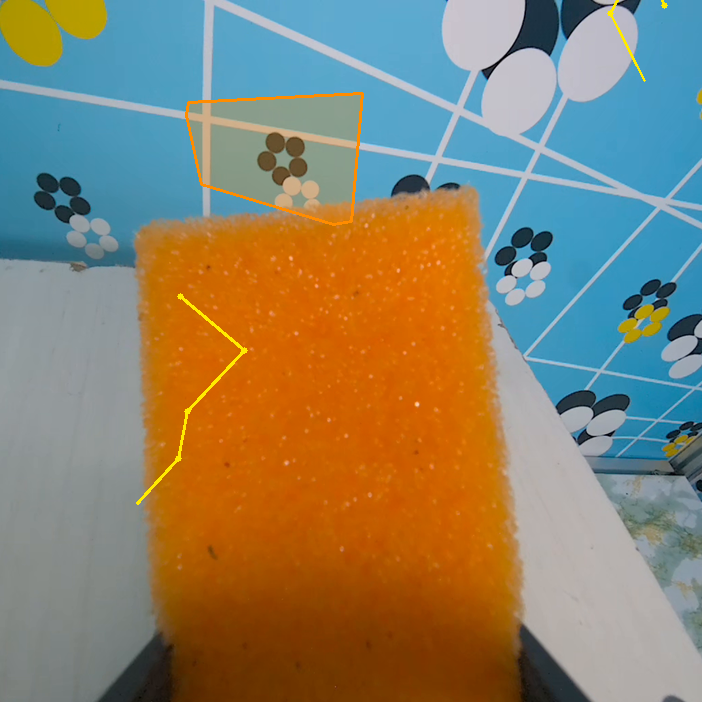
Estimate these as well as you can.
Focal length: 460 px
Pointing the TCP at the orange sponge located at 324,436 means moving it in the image up.
